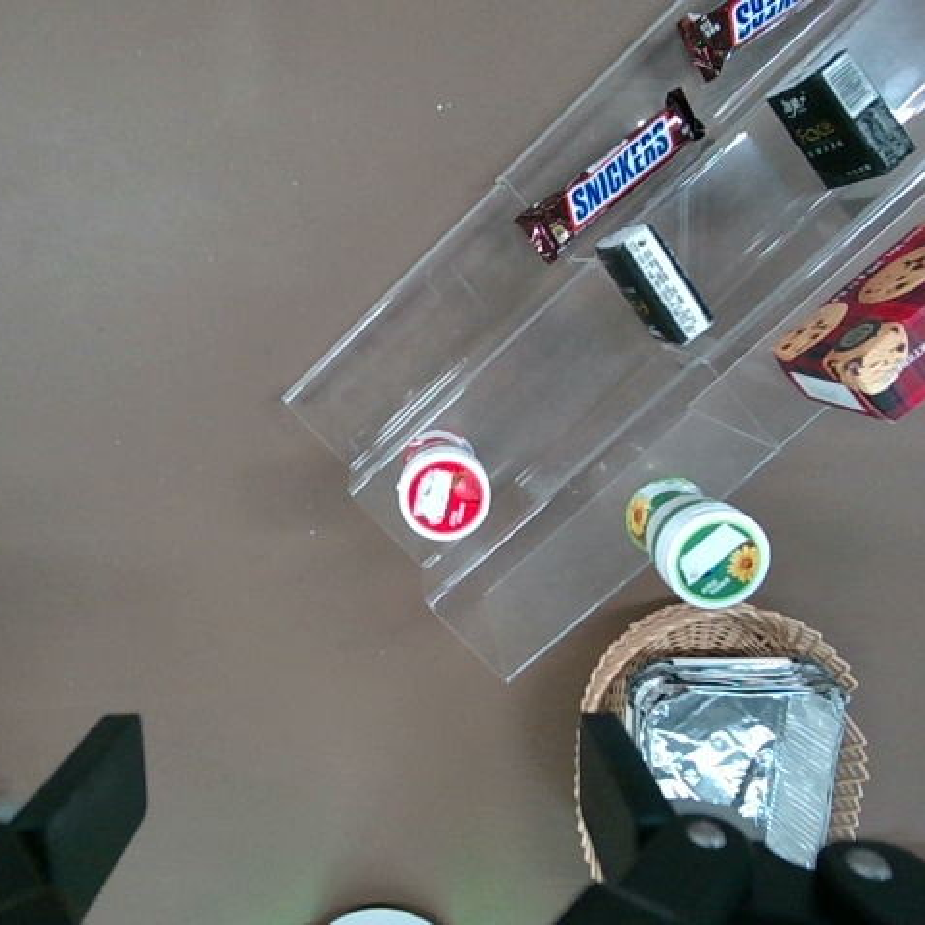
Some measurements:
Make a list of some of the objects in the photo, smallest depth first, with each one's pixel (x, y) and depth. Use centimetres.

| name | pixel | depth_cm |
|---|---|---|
| white round object | [710, 554] | 36.8 |
| chocolate candy bar | [648, 274] | 40.3 |
| white round object | [444, 492] | 40.9 |
| chocolate candy bar | [554, 222] | 48.1 |
| foil wrapped block | [756, 740] | 58.2 |
| wicker basket | [675, 631] | 62.2 |

